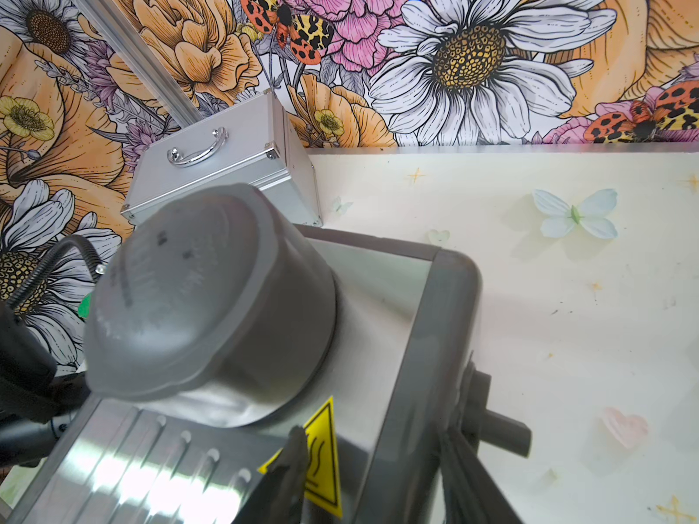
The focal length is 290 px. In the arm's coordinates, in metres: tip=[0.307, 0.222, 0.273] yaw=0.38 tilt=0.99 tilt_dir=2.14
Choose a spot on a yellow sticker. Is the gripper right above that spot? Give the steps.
Yellow sticker: pixel (321, 453)
Going straight down, the gripper lands at: (376, 441)
Gap right in the image ≈ -0.019 m
Gap up in the image ≈ -0.003 m
Image right, in the arm's axes = (cos(yaw), sin(yaw)) = (cos(0.38), sin(0.38)) = (0.929, 0.371)
Image up, in the arm's axes = (-sin(yaw), cos(yaw)) = (-0.371, 0.929)
Move = gap right * image right + gap up * image up = -0.019 * (0.929, 0.371) + (-0.003) * (-0.371, 0.929) = (-0.017, -0.010) m
Target = tip + move = (0.307, 0.222) + (-0.017, -0.010) = (0.290, 0.212) m
Length of the move = sqrt((-0.017)^2 + (-0.010)^2) = 0.01972 m
Lined up (within 0.02 m)? 0.01972 < 0.02, so yes
